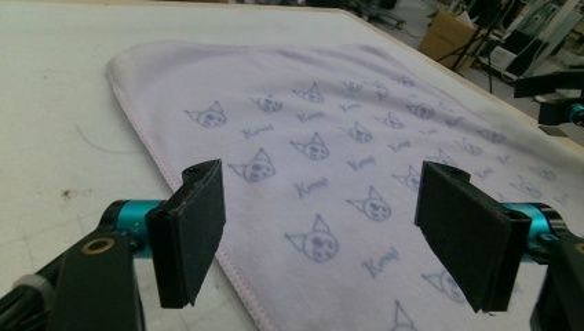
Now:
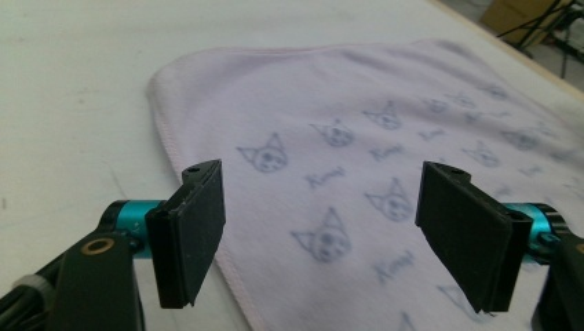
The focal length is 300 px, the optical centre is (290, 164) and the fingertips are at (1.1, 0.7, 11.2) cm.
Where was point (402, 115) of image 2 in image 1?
[325, 93]
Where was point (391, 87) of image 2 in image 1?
[317, 75]
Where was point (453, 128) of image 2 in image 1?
[368, 103]
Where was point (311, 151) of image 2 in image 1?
[247, 114]
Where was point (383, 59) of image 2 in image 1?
[312, 56]
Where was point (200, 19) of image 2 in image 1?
[152, 22]
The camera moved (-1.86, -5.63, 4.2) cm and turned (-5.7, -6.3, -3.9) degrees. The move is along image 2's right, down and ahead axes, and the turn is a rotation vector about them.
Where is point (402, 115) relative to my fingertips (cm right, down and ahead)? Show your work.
Same point in image 1: (325, 93)
Lens distortion: small
With the camera's turn undone = (325, 93) rotated by (5.7, 6.3, 3.9) degrees = (367, 63)
Disparity in y = 63 − 115 = -52 px
Pixels from centre = 63 − 164 = -101 px
Depth = (focal length × move down − pixels from centre × move ahead) / disparity = (300 × (-5.63) − (-101) × 4.2) / (-52) = (-1689 − (-424.2)) / (-52) = -1264.8 / (-52) = 24.3 cm
Right of the camera = (x − centre x) × depth / focal length = (402 − 290) × 24.3 / 300 = 9.1 cm
Down from the camera = (y − centre y) × depth / focal length = (115 − 164) × 24.3 / 300 = -4.0 cm
Offset = (right, down, depth) − fingertips = (9.1, -4.0, 24.3) − (1.1, 0.7, 11.2) = (8.0, -4.7, 13.1) cm
Would the fingertips close on that exact spot? no
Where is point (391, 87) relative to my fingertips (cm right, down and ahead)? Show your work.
Same point in image 1: (317, 75)
Lens distortion: small
With the camera's turn undone = (317, 75) rotated by (5.7, 6.3, 3.9) degrees = (360, 43)
Disparity in y = 43 − 87 = -44 px
Pixels from centre = 43 − 164 = -121 px
Depth = (focal length × move down − pixels from centre × move ahead) / disparity = (300 × (-5.63) − (-121) × 4.2) / (-44) = (-1689 − (-508.2)) / (-44) = -1180.8 / (-44) = 26.8 cm
Right of the camera = (x − centre x) × depth / focal length = (391 − 290) × 26.8 / 300 = 9.0 cm
Down from the camera = (y − centre y) × depth / focal length = (87 − 164) × 26.8 / 300 = -6.9 cm
Offset = (right, down, depth) − fingertips = (9.0, -6.9, 26.8) − (1.1, 0.7, 11.2) = (7.9, -7.6, 15.6) cm
Would the fingertips close on that exact spot? no
